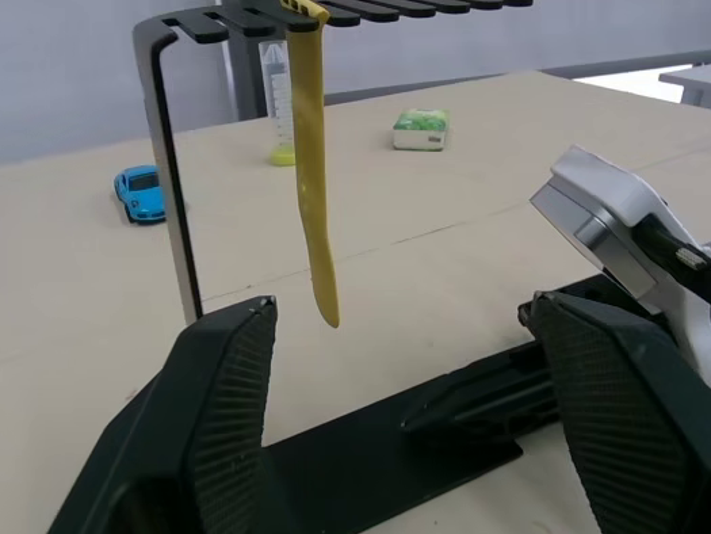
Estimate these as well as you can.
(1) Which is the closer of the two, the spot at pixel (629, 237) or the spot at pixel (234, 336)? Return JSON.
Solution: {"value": "spot at pixel (234, 336)"}
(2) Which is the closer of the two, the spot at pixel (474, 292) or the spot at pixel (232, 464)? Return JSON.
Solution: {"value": "spot at pixel (232, 464)"}
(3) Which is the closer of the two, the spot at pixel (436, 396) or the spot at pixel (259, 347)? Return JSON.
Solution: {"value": "spot at pixel (259, 347)"}
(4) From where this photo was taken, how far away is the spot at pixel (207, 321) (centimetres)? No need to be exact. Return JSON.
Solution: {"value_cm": 8}
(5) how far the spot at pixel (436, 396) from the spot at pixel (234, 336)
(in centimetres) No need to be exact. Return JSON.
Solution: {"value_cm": 17}
